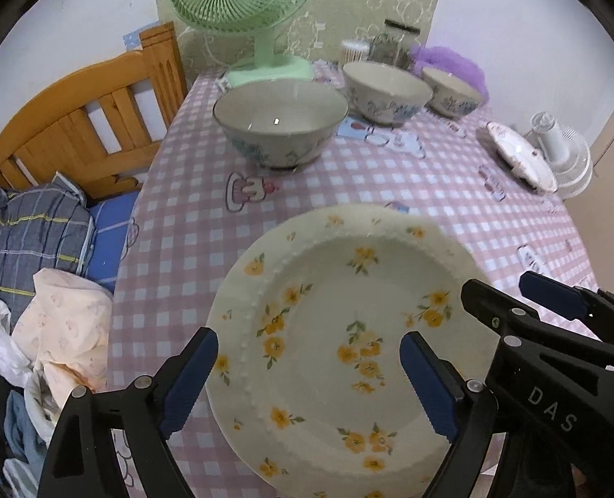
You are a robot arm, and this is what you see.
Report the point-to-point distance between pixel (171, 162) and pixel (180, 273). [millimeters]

152 mm.

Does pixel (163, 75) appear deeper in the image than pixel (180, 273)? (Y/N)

Y.

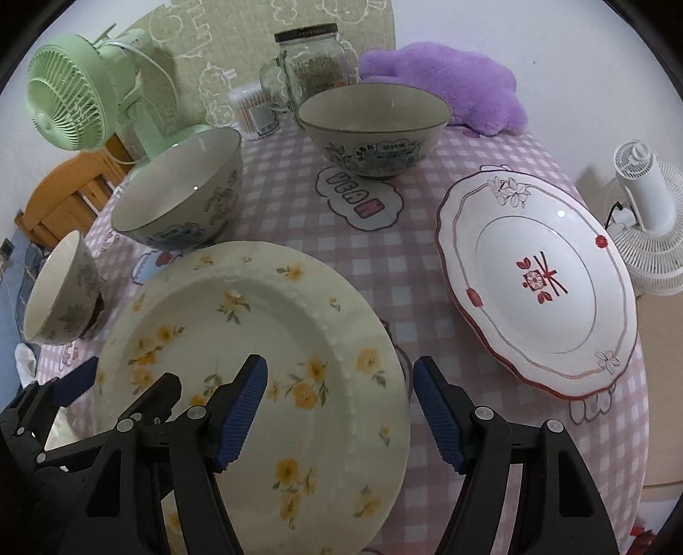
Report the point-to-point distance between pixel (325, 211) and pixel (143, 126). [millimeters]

329 mm.

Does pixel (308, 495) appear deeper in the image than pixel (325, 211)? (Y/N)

N.

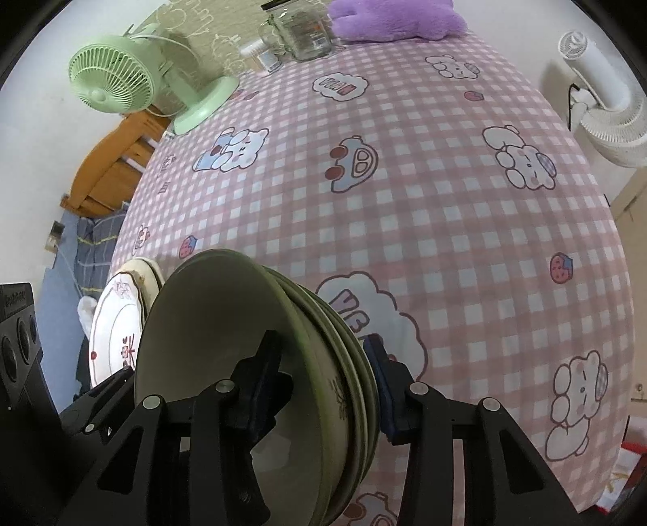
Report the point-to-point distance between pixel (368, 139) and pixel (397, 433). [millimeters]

226 mm.

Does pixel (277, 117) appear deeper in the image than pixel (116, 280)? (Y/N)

Y.

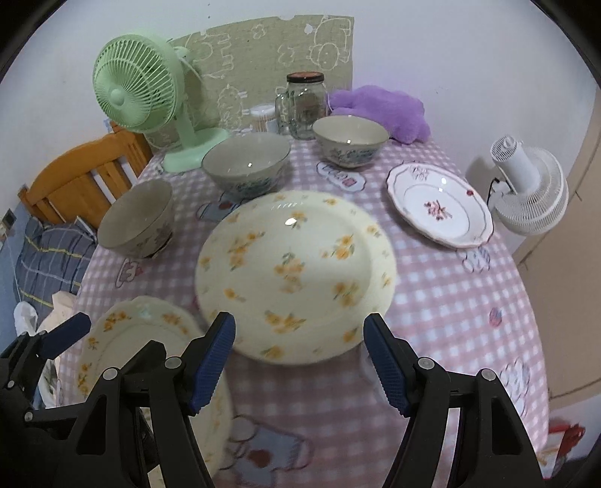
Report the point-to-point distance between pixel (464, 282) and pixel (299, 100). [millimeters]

405 mm.

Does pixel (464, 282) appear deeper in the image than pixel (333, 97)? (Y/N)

N.

